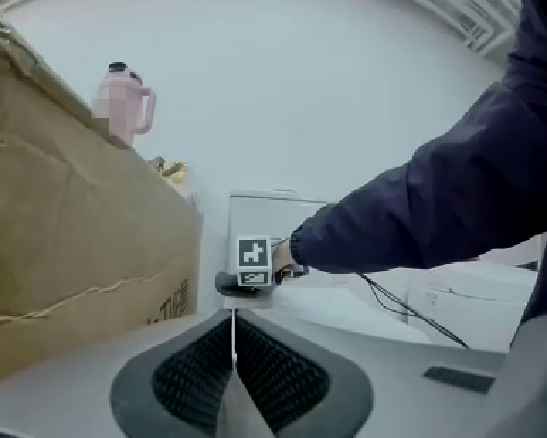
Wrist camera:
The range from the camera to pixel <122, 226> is 6.1 in.
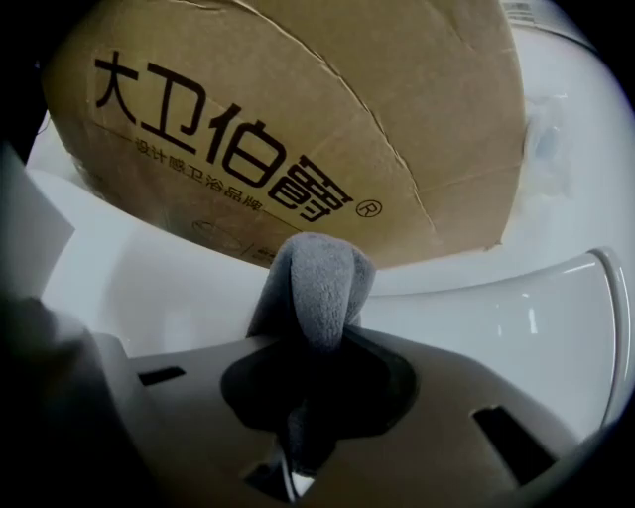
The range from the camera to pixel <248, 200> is 7.3 in.
